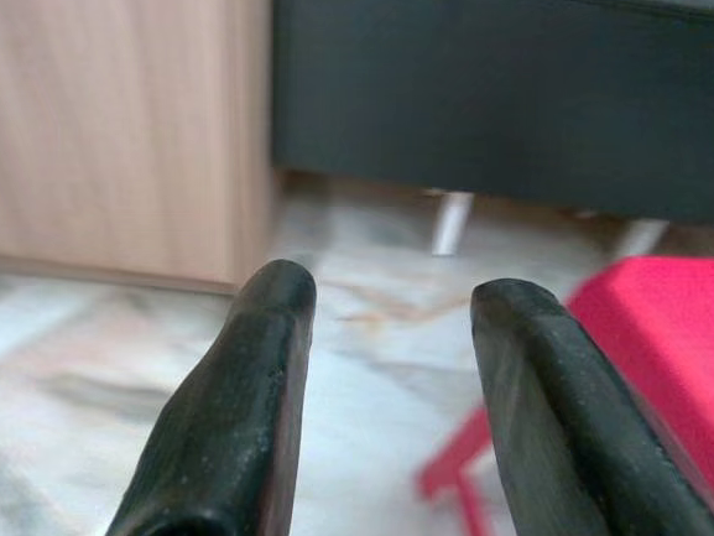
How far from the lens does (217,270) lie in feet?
2.512

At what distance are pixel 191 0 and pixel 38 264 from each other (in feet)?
1.646

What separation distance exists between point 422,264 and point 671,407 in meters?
0.715

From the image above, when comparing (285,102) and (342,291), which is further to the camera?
(342,291)

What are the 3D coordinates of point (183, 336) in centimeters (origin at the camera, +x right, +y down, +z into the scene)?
(-27.5, 10.8, 80.0)

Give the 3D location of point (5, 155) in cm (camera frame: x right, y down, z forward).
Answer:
(-45.7, -14.7, 64.8)

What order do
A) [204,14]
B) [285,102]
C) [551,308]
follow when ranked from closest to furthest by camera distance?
1. [551,308]
2. [204,14]
3. [285,102]

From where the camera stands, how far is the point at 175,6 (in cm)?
52.3

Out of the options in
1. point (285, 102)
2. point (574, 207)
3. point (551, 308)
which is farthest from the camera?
point (574, 207)

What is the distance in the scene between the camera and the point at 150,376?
0.746 meters

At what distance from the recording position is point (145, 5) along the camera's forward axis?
20.60 inches

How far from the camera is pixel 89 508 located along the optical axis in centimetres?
60.2

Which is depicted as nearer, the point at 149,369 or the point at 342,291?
the point at 149,369

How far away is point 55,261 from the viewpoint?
0.773 metres

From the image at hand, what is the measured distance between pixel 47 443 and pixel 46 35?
0.501 m

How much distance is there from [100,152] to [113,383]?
331 millimetres

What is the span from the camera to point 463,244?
1.072 metres

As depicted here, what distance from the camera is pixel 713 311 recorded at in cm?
35.3

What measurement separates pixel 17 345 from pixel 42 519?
11.17 inches

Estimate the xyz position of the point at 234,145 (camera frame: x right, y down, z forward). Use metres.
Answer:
(-0.153, -0.154, 0.629)

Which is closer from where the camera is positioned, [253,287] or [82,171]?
[253,287]

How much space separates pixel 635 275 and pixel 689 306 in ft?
0.134

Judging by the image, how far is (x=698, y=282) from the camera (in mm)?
376
